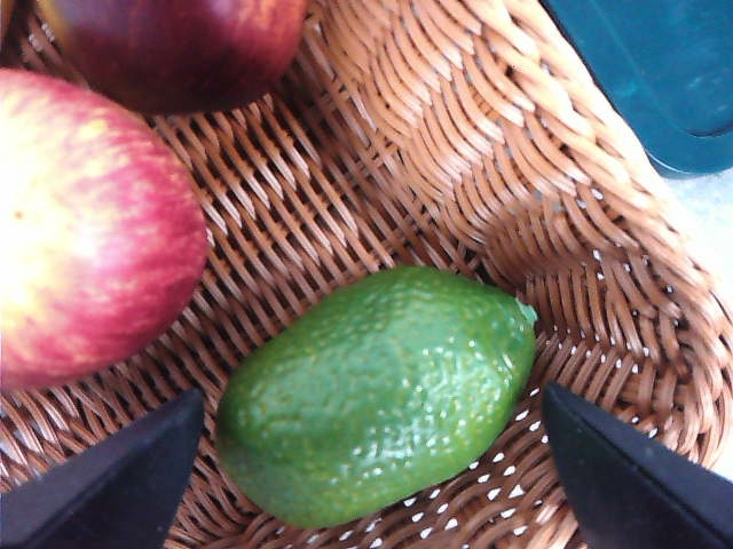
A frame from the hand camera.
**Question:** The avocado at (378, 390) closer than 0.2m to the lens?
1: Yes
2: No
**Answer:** 1: Yes

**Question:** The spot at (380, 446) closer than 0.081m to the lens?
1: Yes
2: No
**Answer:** 2: No

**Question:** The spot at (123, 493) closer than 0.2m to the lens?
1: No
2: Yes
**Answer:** 2: Yes

